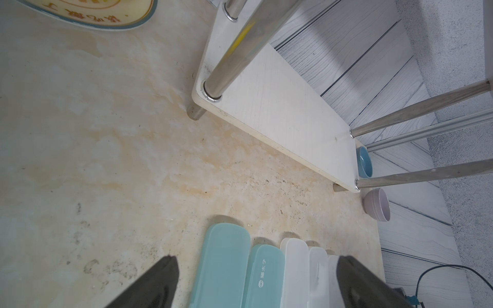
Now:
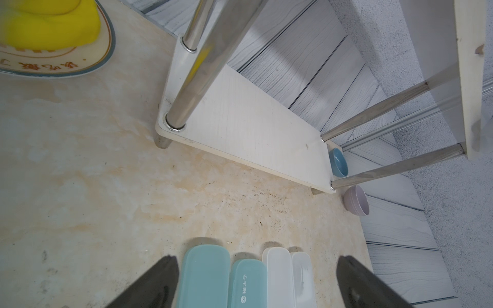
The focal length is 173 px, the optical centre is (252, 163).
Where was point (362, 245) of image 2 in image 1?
[377, 251]
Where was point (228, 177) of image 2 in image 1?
[253, 160]
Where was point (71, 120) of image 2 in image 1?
[110, 76]
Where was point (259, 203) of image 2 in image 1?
[282, 191]
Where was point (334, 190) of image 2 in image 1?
[358, 190]
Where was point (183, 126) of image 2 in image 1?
[220, 97]
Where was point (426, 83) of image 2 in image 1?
[488, 82]
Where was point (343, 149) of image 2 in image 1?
[369, 150]
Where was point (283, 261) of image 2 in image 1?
[301, 253]
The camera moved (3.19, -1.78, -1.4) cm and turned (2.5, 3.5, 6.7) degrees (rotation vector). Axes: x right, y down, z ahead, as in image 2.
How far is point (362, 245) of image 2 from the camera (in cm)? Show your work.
In image 1: (377, 251)
Lens distortion: small, but non-square pixels can throw off triangulation
Depth by eye ≈ 67.7 cm
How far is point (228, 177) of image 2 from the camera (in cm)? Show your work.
In image 1: (253, 160)
Lens distortion: small
Without the rotation = (253, 160) rotated by (-2.5, -3.5, -6.7) degrees = (243, 168)
Parallax in x = 243 − 228 = 15 px
Pixels from centre = 243 − 252 = -9 px
Depth = (focal length × move right − pixels from centre × move ahead) ÷ parallax = (173 × 3.19 − (-9) × (-1.4)) ÷ 15 = (551.87 − 12.6) ÷ 15 = 539.27 ÷ 15 = 36.0 cm
